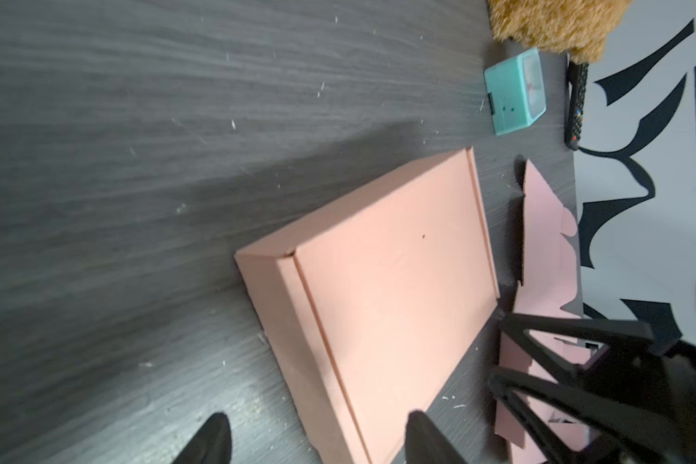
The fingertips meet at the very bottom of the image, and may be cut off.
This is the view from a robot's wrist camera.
The peach box blank sits on which side of the fingers, left or right?
Answer: I'm going with right.
Would the gripper still be short of the peach box blank after advancing 10 cm in the direction it points? (yes/no)
Answer: No
State the lateral offset of the cardboard at pixel (549, 285) with respect to the gripper tips.
Answer: 29.8 cm to the right, roughly.
find the forward offset of the teal clock from the fingertips along the gripper's axis
Answer: Around 25.4 cm to go.
Relative to the TCP, is the teal clock off to the right? (yes/no)
Answer: Yes
The cardboard at pixel (549, 285): how far in front of the fingers, along the direction the hand points?
Answer: About 26.8 cm.
Up or down, and how much, to bring the fingers in line with the peach box blank in the wrist camera picture?
Answer: Target offset 1.8 cm up.
